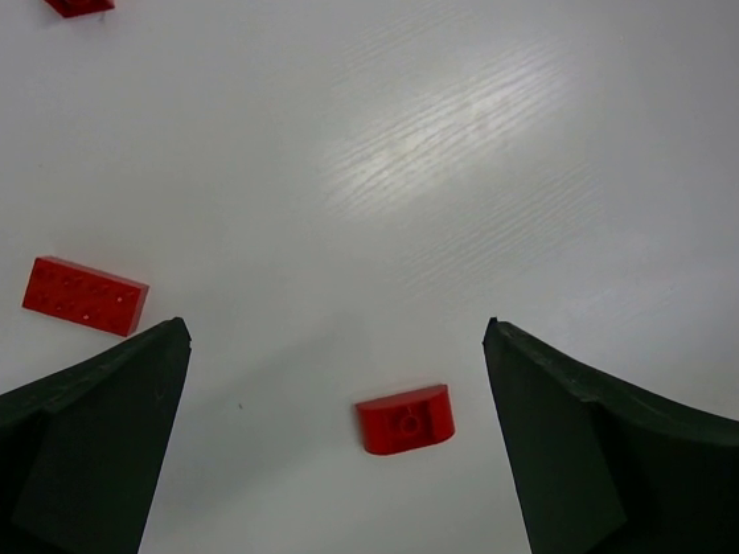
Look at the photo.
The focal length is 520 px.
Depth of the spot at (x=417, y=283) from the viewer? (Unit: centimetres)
34.6 centimetres
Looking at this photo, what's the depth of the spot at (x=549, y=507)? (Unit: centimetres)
10.4 centimetres
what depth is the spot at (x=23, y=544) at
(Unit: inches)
3.0 inches
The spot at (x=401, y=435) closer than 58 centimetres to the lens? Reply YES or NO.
YES
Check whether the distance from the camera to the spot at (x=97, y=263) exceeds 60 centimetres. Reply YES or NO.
NO
